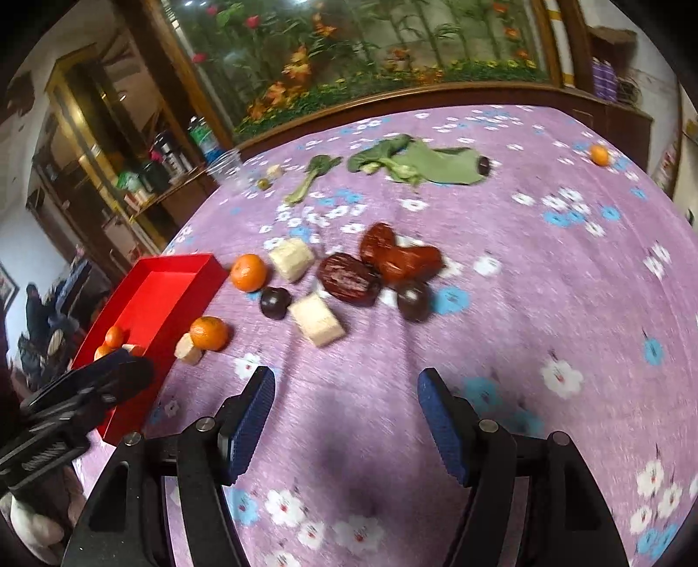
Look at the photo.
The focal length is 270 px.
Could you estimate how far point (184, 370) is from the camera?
214 mm
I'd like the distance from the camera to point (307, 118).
1069 mm
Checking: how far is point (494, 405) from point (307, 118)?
1361 mm
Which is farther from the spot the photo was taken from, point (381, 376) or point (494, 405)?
point (381, 376)
